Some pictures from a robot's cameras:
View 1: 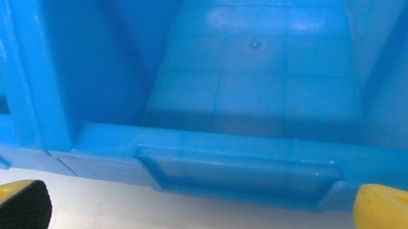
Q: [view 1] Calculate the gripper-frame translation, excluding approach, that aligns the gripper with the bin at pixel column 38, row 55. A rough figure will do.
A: left by 58mm; up by 32mm
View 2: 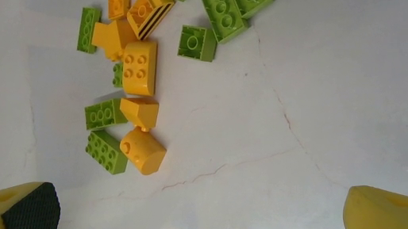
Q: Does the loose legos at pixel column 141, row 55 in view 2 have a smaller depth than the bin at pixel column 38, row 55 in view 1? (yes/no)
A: no
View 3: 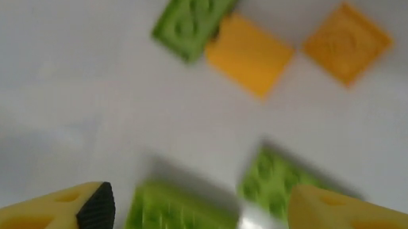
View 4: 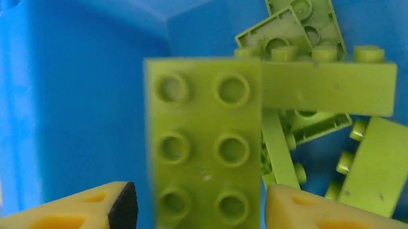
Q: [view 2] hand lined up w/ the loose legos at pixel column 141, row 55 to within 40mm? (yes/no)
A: no
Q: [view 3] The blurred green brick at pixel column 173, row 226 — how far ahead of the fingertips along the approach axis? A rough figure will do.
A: about 56mm
